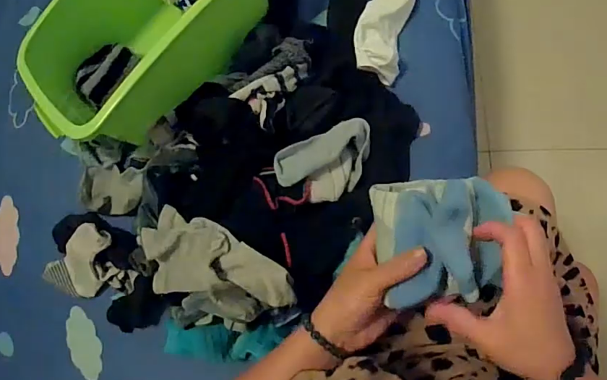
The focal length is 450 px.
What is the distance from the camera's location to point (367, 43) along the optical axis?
0.57 m

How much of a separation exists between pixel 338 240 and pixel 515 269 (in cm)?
25.0

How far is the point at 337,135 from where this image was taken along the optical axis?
1.766ft

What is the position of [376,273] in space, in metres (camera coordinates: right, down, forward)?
(0.059, 0.068, 0.357)

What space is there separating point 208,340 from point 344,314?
26.6 cm

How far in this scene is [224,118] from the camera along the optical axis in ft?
1.92

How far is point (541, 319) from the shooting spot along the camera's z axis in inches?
12.04

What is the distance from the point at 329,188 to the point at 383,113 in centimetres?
12.8

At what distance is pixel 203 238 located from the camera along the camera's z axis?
0.52 meters

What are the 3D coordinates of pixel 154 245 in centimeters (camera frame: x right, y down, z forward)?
(-18.4, 6.1, 51.8)

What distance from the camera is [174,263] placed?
534 millimetres

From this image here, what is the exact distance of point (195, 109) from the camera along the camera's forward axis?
59.9 centimetres

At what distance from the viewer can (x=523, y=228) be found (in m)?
0.33

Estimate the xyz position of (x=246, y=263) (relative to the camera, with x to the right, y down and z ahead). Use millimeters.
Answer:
(-65, 79, 493)

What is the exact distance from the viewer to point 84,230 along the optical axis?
0.59 meters

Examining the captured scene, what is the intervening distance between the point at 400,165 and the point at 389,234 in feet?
0.72

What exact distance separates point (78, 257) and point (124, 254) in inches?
3.42
